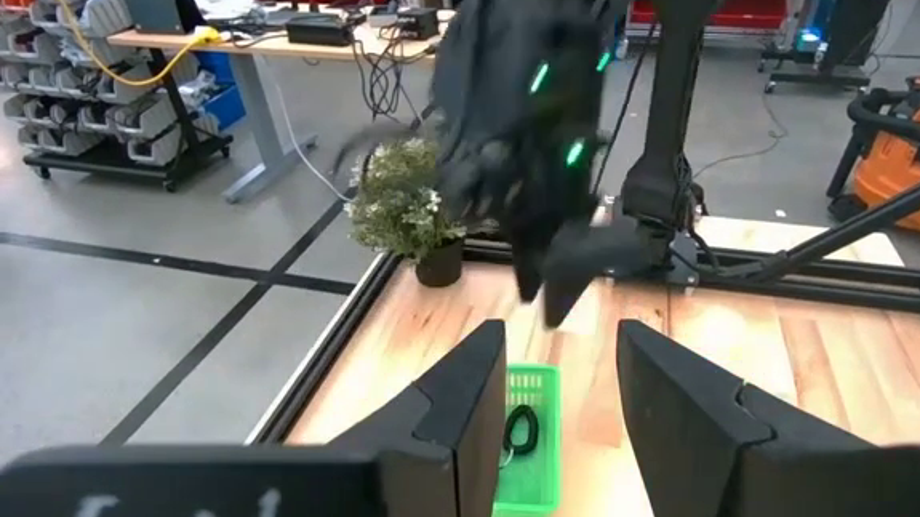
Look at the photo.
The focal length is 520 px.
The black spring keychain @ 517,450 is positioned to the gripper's left.
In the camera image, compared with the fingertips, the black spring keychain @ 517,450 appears lower.
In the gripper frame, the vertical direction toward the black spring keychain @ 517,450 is down.
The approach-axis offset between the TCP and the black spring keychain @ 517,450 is 0.326 metres.
